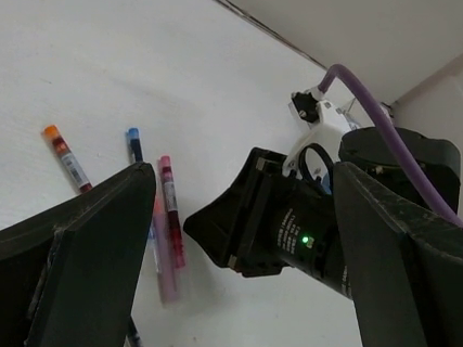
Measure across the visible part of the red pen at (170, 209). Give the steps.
Physical span ≈ 10.8 cm
Opposite edges: (163, 157), (180, 268)
Span in the image = √((180 - 163)² + (268 - 157)²) = 112 px
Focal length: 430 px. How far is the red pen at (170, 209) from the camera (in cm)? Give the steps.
Depth = focal length × physical span / span in the image = 430 × 10.8 / 112 = 41.5 cm
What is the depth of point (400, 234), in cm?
8.1
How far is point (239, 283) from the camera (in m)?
0.410
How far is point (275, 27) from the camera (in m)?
0.791
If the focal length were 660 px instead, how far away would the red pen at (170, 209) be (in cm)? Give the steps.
Depth = focal length × physical span / span in the image = 660 × 10.8 / 112 = 63.6 cm
